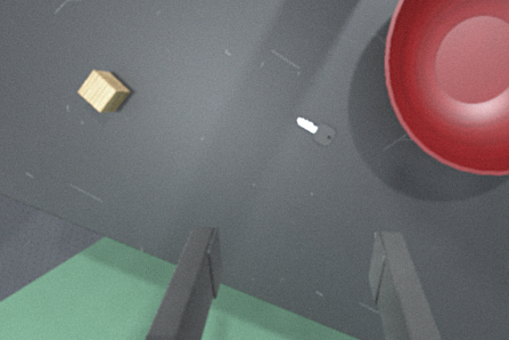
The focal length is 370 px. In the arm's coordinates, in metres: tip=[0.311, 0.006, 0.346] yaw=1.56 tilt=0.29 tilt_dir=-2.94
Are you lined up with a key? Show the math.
Key: pixel (319, 131)
Going straight down, the gripper lands at: (314, 157)
Gap right in the image ≈ 0.004 m
Gap up in the image ≈ 0.027 m
Image right, in the arm's axes = (cos(yaw), sin(yaw)) = (cos(1.56), sin(1.56)) = (0.011, 1.000)
Image up, in the arm's axes = (-sin(yaw), cos(yaw)) = (-1.000, 0.011)
Move = gap right * image right + gap up * image up = 0.004 * (0.011, 1.000) + 0.027 * (-1.000, 0.011) = (-0.027, 0.004) m
Goal = tip + move = (0.311, 0.006) + (-0.027, 0.004) = (0.284, 0.010) m
Length of the move = sqrt((-0.027)^2 + 0.004^2) = 0.027 m
Lined up (within 0.02 m)? 0.027 >= 0.02, so no
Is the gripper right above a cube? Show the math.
Cube: pixel (104, 91)
Going straight down, the gripper lands at: (314, 157)
Gap right in the image ≈ -0.213 m
Gap up in the image ≈ 0.064 m
Image right, in the arm's axes = (cos(yaw), sin(yaw)) = (cos(1.56), sin(1.56)) = (0.011, 1.000)
Image up, in the arm's axes = (-sin(yaw), cos(yaw)) = (-1.000, 0.011)
Move = gap right * image right + gap up * image up = -0.213 * (0.011, 1.000) + 0.064 * (-1.000, 0.011) = (-0.066, -0.212) m
Goal = tip + move = (0.311, 0.006) + (-0.066, -0.212) = (0.245, -0.206) m
Length of the move = sqrt((-0.066)^2 + (-0.212)^2) = 0.222 m
Lined up (within 0.02 m)? 0.222 >= 0.02, so no
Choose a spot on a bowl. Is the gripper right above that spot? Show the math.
Bowl: pixel (489, 73)
Going straight down, the gripper lands at: (314, 157)
Gap right in the image ≈ 0.166 m
Gap up in the image ≈ 0.087 m
Image right, in the arm's axes = (cos(yaw), sin(yaw)) = (cos(1.56), sin(1.56)) = (0.011, 1.000)
Image up, in the arm's axes = (-sin(yaw), cos(yaw)) = (-1.000, 0.011)
Move = gap right * image right + gap up * image up = 0.166 * (0.011, 1.000) + 0.087 * (-1.000, 0.011) = (-0.085, 0.167) m
Goal = tip + move = (0.311, 0.006) + (-0.085, 0.167) = (0.226, 0.173) m
Length of the move = sqrt((-0.085)^2 + 0.167^2) = 0.187 m
Lined up (within 0.02 m)? 0.187 >= 0.02, so no
